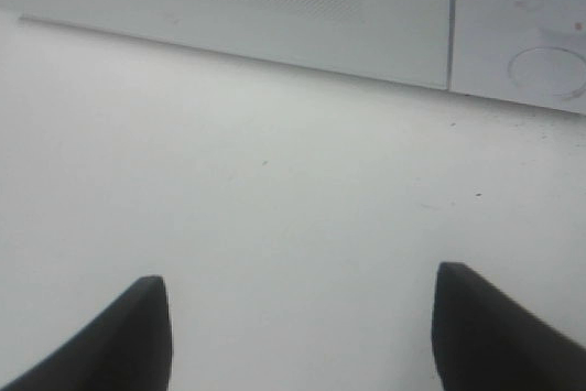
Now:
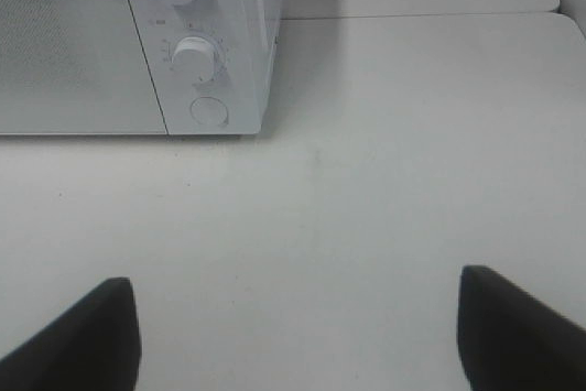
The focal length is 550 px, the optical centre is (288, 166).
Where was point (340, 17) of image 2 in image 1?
out of view
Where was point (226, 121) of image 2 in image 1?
[577, 92]
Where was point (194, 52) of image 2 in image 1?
out of view
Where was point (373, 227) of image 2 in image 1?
out of view
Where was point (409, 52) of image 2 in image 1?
out of view
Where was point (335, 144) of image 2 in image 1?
out of view
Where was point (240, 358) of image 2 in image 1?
out of view
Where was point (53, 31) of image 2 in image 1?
out of view
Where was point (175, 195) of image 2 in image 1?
[457, 226]
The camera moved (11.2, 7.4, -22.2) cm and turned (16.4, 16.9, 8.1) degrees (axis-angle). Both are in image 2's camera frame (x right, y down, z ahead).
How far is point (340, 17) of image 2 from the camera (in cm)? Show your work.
Same point in image 1: out of view, so can't triangulate
Estimated depth ≈ 69.7 cm
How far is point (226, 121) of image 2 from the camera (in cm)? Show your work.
Same point in image 1: (577, 92)
Lens distortion: small
With the camera's turn undone = (577, 92) rotated by (-16.4, -16.9, -8.1) degrees = (391, 225)
Parallax in x = 391 - 226 = 165 px
Pixels from centre = 391 - 288 = 103 px
Depth = (focal length × move right - pixels from centre × move ahead) / parallax = (550 × 11.2 - 103 × (-22.2)) / 165 = (6160 - (-2286.6)) / 165 = 8446.6 / 165 = 51.2 cm
